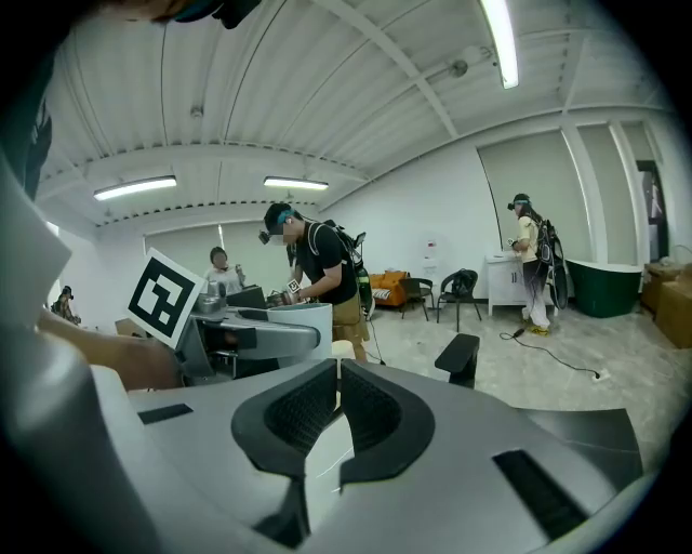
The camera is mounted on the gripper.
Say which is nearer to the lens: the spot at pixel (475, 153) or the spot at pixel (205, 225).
the spot at pixel (475, 153)
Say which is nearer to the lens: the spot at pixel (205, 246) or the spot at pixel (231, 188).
the spot at pixel (231, 188)
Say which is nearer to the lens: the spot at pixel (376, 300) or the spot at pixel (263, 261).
the spot at pixel (376, 300)
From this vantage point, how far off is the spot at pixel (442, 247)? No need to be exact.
around 2.5 meters
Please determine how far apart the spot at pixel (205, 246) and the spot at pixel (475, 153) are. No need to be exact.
around 5.2 meters
